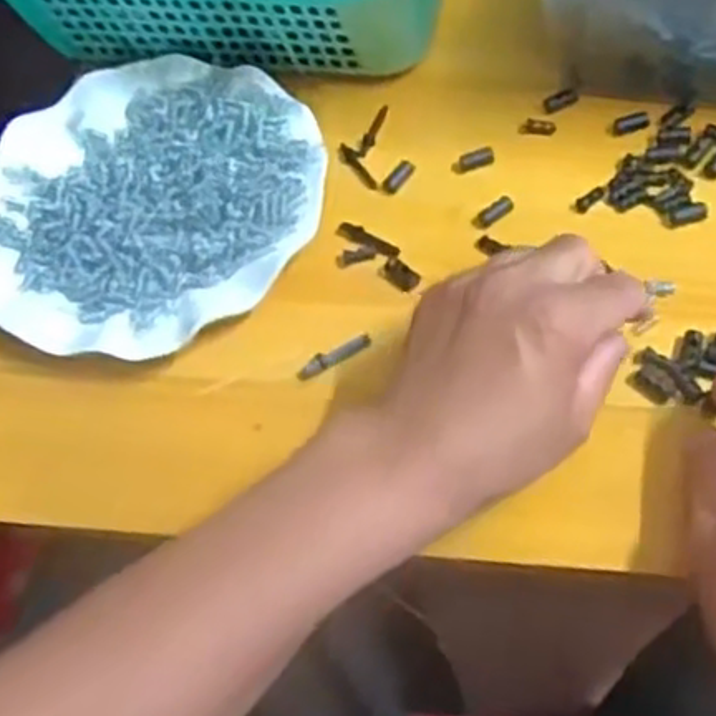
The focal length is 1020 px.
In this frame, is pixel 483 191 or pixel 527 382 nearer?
pixel 527 382

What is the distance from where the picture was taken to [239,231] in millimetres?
521

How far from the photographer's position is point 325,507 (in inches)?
14.81

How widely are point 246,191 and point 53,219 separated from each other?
98mm

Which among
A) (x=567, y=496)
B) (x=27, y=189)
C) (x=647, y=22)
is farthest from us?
(x=27, y=189)

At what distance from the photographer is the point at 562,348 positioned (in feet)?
1.282

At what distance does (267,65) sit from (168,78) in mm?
56

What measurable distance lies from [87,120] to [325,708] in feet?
1.097

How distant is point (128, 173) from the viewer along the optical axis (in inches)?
21.80

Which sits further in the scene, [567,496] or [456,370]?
[567,496]

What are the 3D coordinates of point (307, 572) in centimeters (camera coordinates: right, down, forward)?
(-1.6, 7.2, 36.9)

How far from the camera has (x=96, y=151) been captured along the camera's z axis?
577 millimetres

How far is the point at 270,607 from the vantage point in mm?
364

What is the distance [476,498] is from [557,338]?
0.067 metres

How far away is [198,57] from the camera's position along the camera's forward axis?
1.905 ft

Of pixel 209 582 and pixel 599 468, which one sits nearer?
pixel 209 582

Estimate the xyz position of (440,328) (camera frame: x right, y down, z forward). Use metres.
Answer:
(0.033, -0.012, 0.409)

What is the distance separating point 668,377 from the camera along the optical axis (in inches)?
18.15

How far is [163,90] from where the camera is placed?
1.896 ft

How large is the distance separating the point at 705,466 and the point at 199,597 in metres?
0.207

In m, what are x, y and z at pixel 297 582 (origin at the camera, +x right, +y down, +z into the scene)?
(-0.019, 0.075, 0.368)

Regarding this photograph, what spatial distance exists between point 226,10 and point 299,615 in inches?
13.15

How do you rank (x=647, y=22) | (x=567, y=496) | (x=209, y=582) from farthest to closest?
(x=647, y=22) > (x=567, y=496) > (x=209, y=582)
